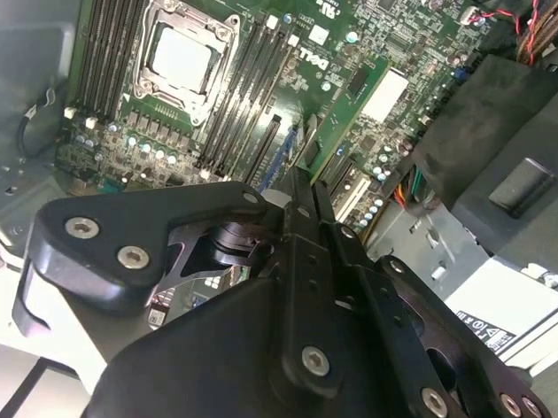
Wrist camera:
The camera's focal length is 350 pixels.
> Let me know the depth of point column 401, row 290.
114 mm.
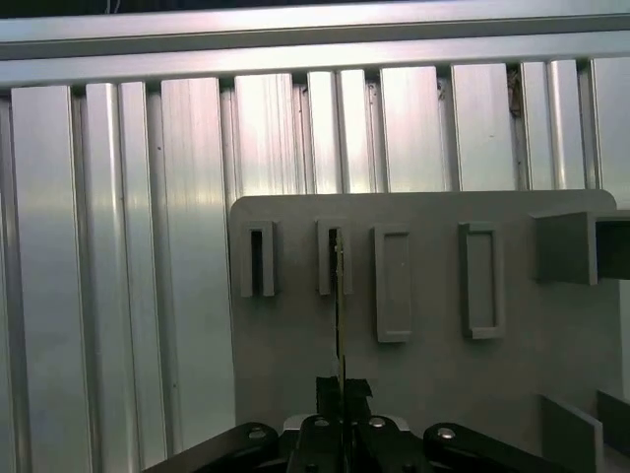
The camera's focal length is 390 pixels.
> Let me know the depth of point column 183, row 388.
207 mm.
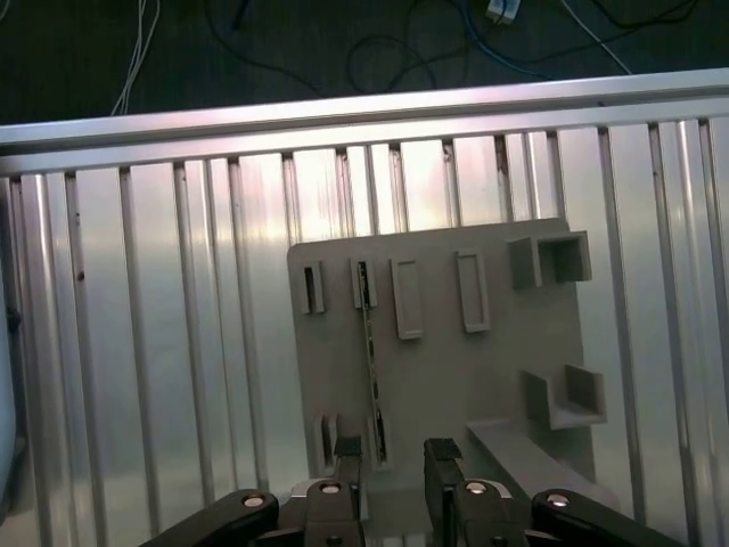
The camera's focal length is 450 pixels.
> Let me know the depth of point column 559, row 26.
1183 mm.
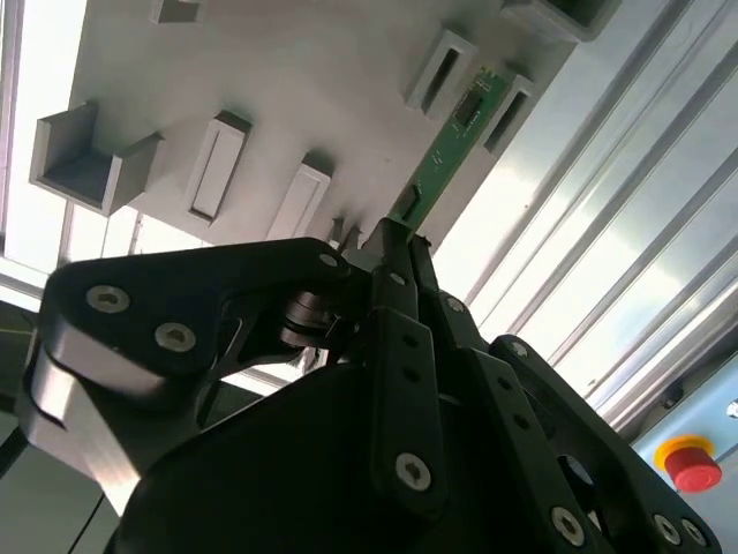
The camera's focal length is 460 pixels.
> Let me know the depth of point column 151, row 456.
67 mm.
